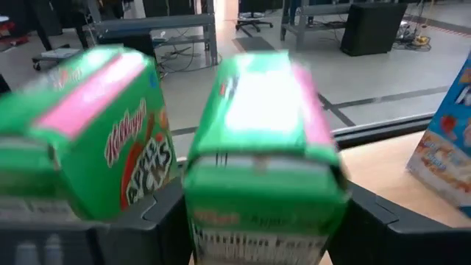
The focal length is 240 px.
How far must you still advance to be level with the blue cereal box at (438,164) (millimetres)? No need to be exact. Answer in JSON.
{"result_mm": 75}
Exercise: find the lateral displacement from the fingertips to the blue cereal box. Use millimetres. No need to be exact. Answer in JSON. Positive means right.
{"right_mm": 153}
